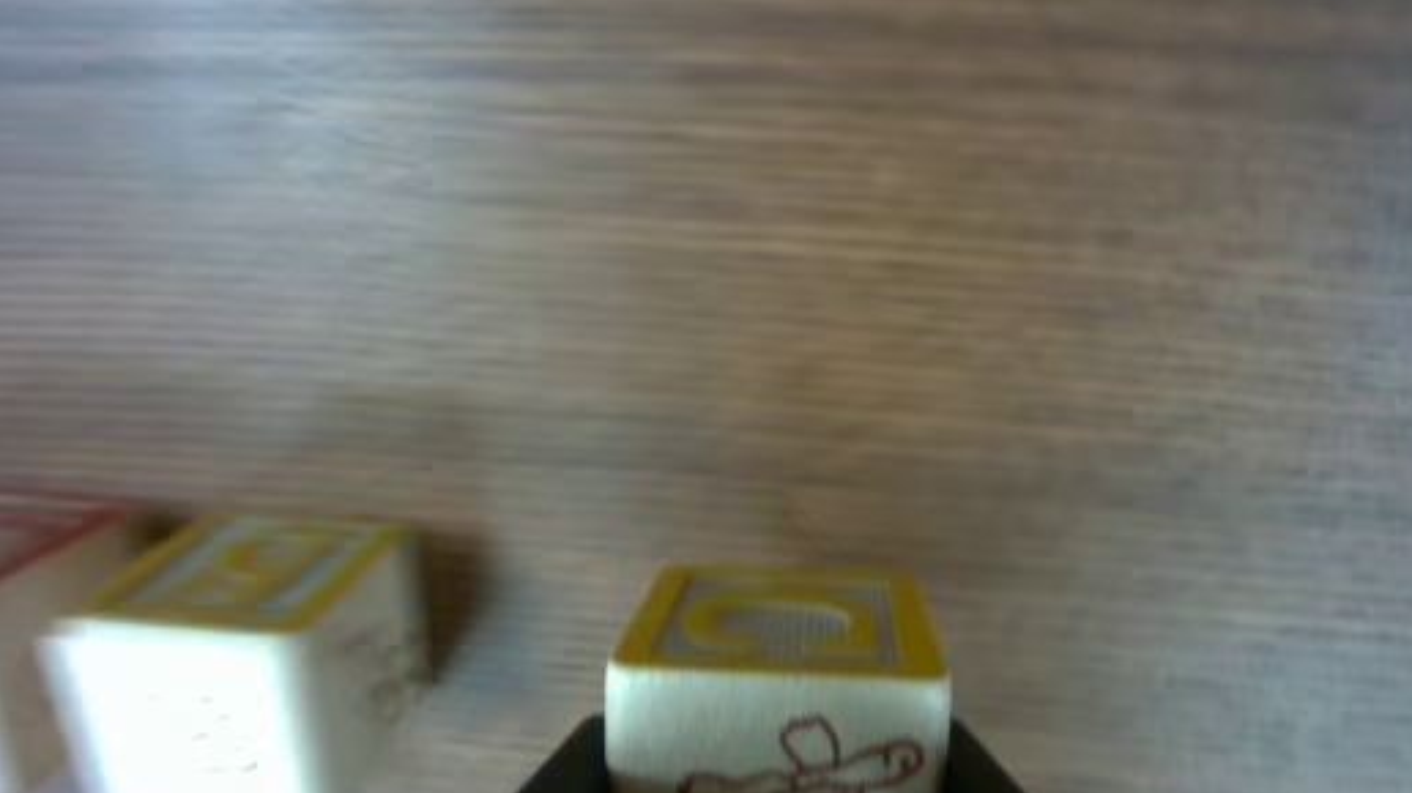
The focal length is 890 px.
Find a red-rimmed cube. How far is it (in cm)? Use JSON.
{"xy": [12, 545], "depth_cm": 11.5}
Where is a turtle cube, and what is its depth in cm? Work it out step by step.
Pixel: (778, 715)
Endpoints: (606, 747), (945, 747)
Apparent size = 945 - 606 = 339 px
Actual size ≈ 3.0 cm
Distance from the camera = focal length · actual size / apparent size = 890 · 3.0 / 339 = 7.9 cm
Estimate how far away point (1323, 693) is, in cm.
12.4
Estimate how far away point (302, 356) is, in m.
0.120
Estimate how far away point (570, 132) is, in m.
0.107
